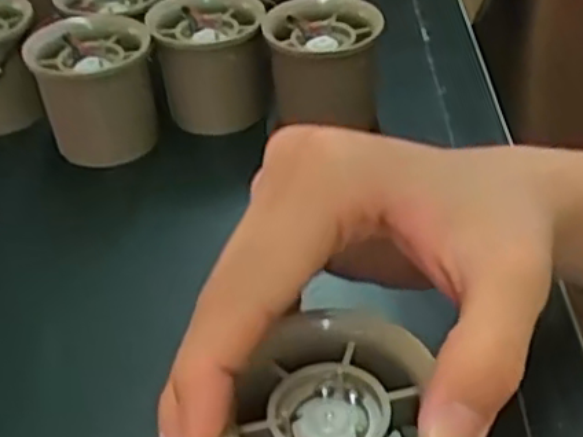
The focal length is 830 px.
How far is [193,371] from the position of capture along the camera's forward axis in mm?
192

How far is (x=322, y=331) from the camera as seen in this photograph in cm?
22.3

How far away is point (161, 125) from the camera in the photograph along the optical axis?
403 millimetres

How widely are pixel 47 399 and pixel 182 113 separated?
0.16 meters

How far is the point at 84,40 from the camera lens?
0.41m

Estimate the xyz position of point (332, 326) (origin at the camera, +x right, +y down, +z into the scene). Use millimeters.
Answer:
(11, 29, 223)

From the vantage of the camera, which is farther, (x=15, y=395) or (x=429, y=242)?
(x=15, y=395)

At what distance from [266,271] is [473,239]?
0.172 feet

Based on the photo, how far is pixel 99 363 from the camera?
420 millimetres

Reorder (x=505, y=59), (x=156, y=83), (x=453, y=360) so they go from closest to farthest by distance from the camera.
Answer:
(x=453, y=360)
(x=156, y=83)
(x=505, y=59)

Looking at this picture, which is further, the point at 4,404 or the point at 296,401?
the point at 4,404

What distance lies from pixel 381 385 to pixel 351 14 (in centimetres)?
24.3

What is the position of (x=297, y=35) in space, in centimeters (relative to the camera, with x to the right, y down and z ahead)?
(0.3, -8.7, 40.1)

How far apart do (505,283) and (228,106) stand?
0.25 m

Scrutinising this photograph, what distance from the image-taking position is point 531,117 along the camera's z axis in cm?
51.8

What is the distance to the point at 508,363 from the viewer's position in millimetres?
186

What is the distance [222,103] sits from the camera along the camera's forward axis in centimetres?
41.3

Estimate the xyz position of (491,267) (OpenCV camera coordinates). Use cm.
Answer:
(4.9, 1.2, 19.8)

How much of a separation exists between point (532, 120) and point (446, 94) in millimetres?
106

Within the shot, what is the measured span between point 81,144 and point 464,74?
207 millimetres

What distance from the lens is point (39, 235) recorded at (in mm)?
424

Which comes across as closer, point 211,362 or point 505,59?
point 211,362

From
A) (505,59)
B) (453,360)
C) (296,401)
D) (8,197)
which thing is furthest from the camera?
(505,59)
